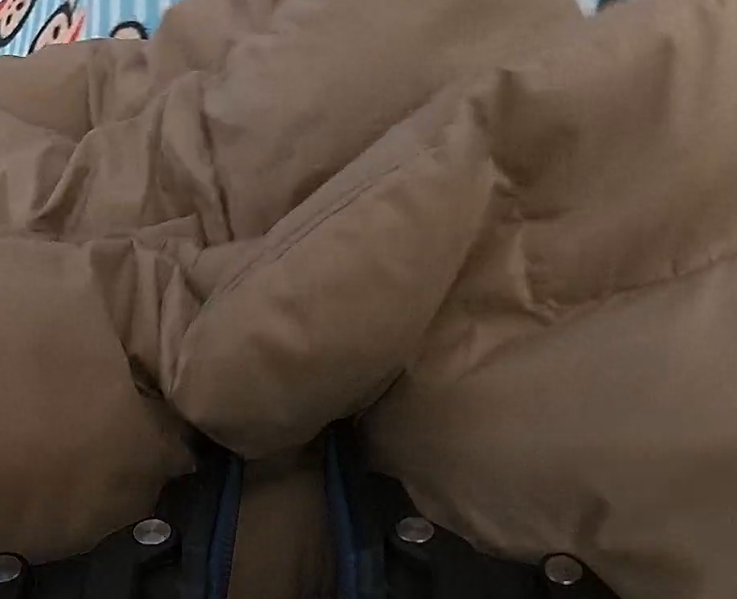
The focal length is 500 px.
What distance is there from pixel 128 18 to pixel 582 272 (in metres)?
0.241

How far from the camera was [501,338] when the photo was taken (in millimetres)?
107

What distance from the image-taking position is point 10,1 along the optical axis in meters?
0.261

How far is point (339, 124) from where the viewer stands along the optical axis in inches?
4.52

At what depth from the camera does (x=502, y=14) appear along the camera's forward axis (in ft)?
0.360

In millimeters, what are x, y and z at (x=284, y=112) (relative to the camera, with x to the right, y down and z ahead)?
(-21, -49, 120)

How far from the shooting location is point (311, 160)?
0.117m

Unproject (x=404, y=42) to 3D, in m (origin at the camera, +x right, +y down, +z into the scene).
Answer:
(0.011, -0.063, 0.111)

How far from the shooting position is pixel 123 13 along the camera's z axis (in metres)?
0.206

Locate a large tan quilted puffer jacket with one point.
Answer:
(578,247)

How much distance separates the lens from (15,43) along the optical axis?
247 millimetres

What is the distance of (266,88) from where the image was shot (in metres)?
0.122
